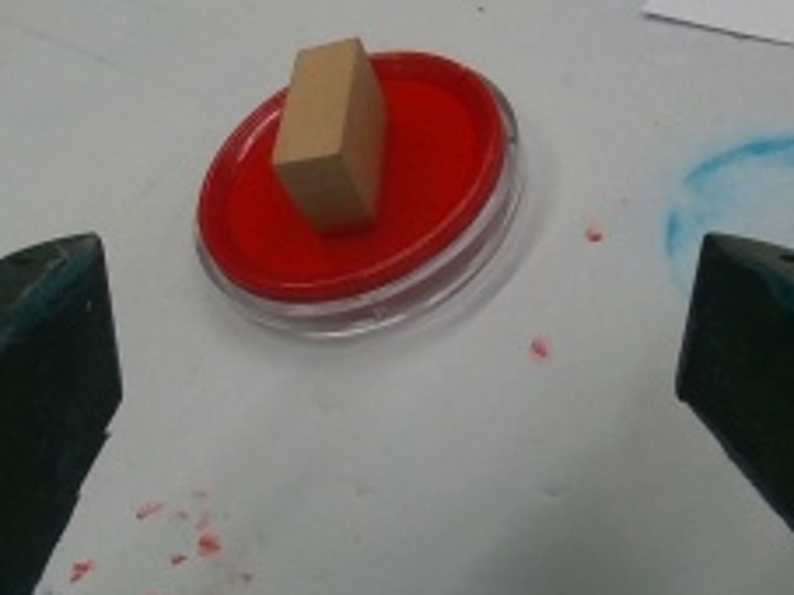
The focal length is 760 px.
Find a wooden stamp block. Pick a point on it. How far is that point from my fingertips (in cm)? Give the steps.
Where the fingertips would meet: at (394, 296), depth ≈ 10.8 cm
Wooden stamp block: at (330, 134), depth ≈ 15.0 cm
Forward = object depth - fingertip depth = 15.0 - 10.8 = 4.2 cm
Right of the fingertips ≈ -1.1 cm
Down from the fingertips ≈ -3.4 cm
Total distance = sqrt(forward^2 + right^2 + down^2) = sqrt(4.2^2 + (-1.1)^2 + (-3.4)^2) = 5.5 cm
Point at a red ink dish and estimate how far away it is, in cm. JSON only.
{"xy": [442, 215], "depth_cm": 15.9}
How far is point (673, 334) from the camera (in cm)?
14.3
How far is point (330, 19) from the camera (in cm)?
24.1
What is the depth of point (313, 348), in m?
0.171
